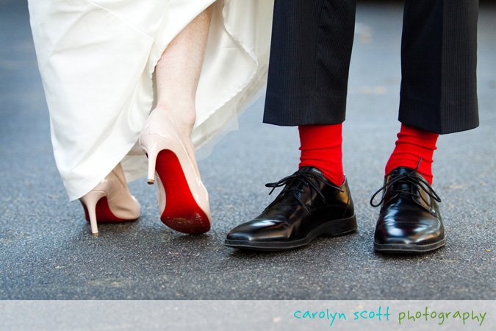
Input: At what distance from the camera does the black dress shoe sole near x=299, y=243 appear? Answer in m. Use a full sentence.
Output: The black dress shoe sole near x=299, y=243 has a depth from the camera of 1.547m.
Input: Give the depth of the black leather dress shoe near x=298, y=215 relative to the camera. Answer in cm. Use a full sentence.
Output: From the viewpoint of this photo, the black leather dress shoe near x=298, y=215 is 155.9cm away.
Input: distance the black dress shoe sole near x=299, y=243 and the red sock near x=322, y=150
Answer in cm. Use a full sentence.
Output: Between the black dress shoe sole near x=299, y=243 and the red sock near x=322, y=150, the distance is 20.6cm.
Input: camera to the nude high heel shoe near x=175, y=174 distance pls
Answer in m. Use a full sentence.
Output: The depth of the nude high heel shoe near x=175, y=174 is 1.542m.
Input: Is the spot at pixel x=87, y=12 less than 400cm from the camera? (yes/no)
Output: Yes.
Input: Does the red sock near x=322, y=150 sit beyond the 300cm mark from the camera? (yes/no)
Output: No.
